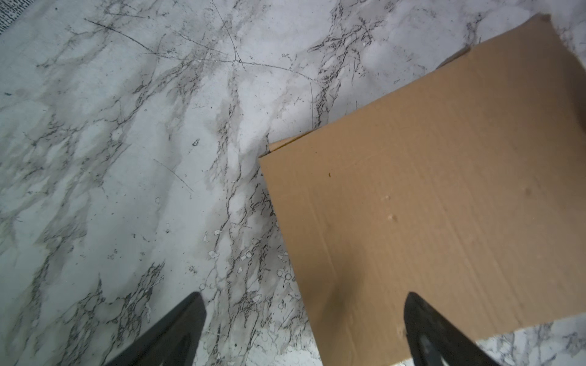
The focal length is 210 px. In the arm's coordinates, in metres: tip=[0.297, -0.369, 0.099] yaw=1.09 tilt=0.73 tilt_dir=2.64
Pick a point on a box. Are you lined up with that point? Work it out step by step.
Box: at (428, 206)
Going straight down, the gripper lands at: (299, 288)
Error right in the picture ≈ 0.076 m
Error up in the picture ≈ 0.044 m
Picture right, in the arm's axes = (cos(yaw), sin(yaw)) = (cos(1.09), sin(1.09)) = (0.462, 0.887)
Picture up, in the arm's axes = (-sin(yaw), cos(yaw)) = (-0.887, 0.462)
Move = error right * picture right + error up * picture up = 0.076 * (0.462, 0.887) + 0.044 * (-0.887, 0.462) = (-0.004, 0.088) m
New position = tip + move = (0.297, -0.369) + (-0.004, 0.088) = (0.293, -0.281) m
Distance to move = sqrt((-0.004)^2 + 0.088^2) = 0.088 m
Lined up (within 0.02 m)? 0.088 >= 0.02, so no
